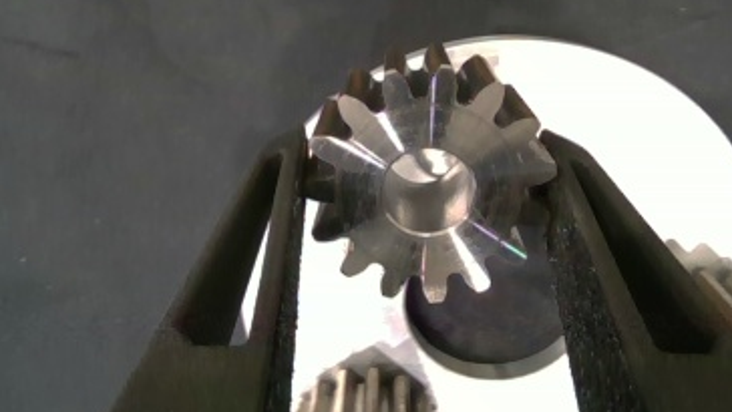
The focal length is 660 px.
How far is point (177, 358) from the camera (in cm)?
7.4
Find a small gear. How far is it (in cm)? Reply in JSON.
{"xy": [439, 169], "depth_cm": 10.7}
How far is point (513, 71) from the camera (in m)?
0.152
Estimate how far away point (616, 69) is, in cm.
15.2
